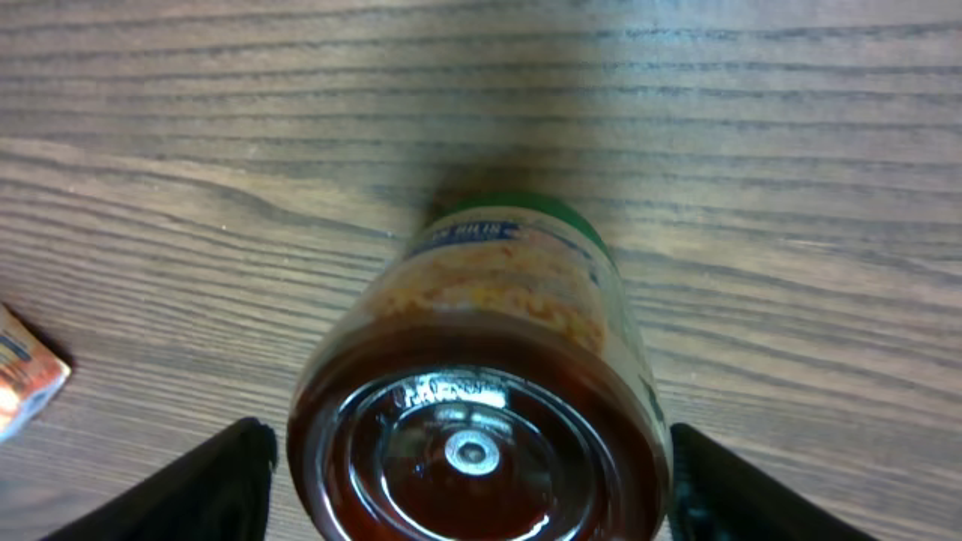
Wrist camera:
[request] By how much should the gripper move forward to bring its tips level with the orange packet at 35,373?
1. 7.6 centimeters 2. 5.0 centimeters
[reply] 1
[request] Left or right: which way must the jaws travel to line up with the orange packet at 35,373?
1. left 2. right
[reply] 1
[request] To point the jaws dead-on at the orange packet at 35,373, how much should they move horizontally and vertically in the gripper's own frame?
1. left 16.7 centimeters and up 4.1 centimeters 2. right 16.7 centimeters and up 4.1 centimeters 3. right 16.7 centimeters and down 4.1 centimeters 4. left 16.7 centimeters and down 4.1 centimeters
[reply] 4
